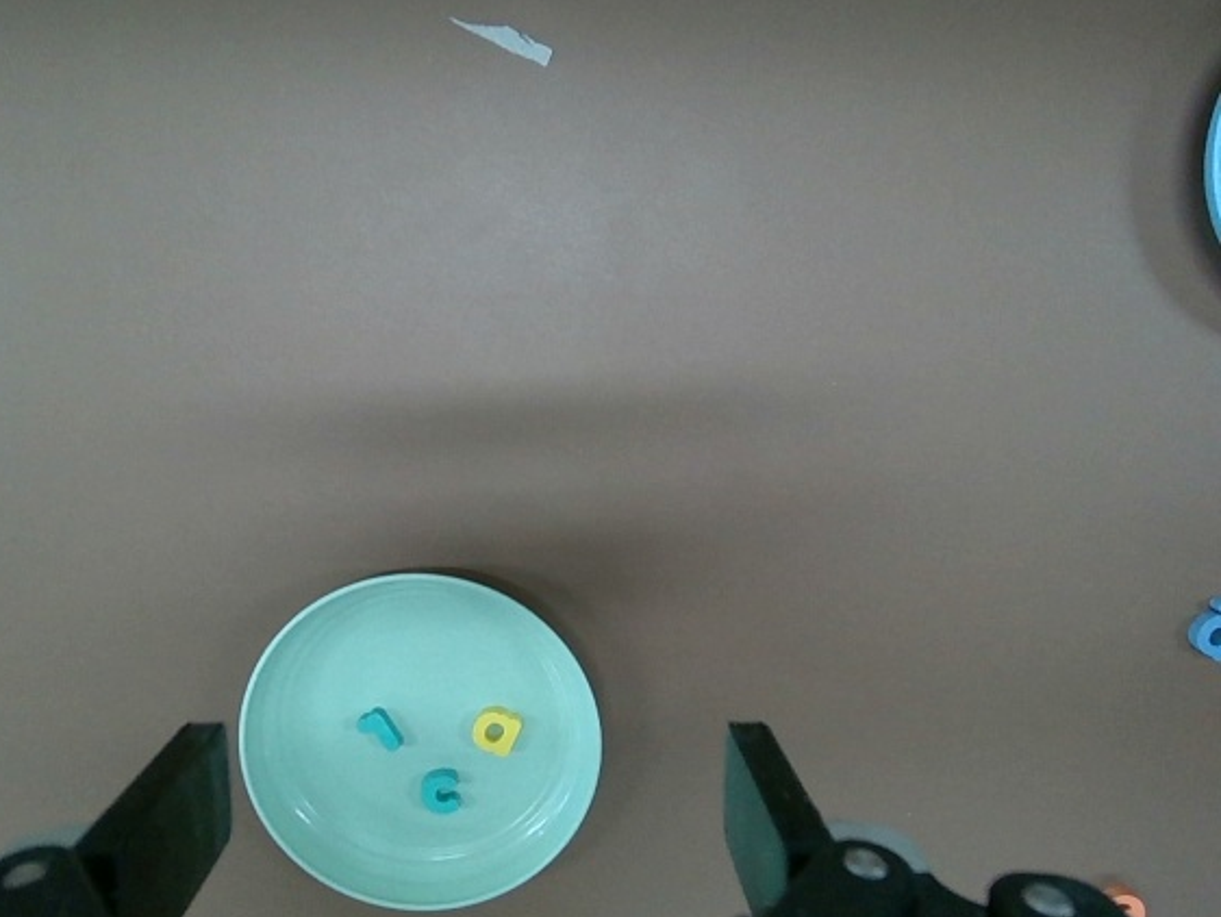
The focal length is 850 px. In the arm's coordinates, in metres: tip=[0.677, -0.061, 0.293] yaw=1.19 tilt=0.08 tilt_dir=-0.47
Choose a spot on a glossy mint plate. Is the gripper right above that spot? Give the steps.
Glossy mint plate: at (368, 694)
Spot straight below the gripper: (517, 445)
Error right in the image ≈ -0.087 m
Error up in the image ≈ -0.140 m
Image right, in the arm's axes = (cos(yaw), sin(yaw)) = (cos(1.19), sin(1.19)) = (0.372, 0.928)
Image up, in the arm's axes = (-sin(yaw), cos(yaw)) = (-0.928, 0.372)
Move = error right * image right + error up * image up = -0.087 * (0.372, 0.928) + (-0.140) * (-0.928, 0.372) = (0.098, -0.133) m
Goal = tip + move = (0.677, -0.061) + (0.098, -0.133) = (0.775, -0.194) m
Length of the move = sqrt(0.098^2 + (-0.133)^2) = 0.165 m
Lined up (within 0.02 m)? 0.165 >= 0.02, so no
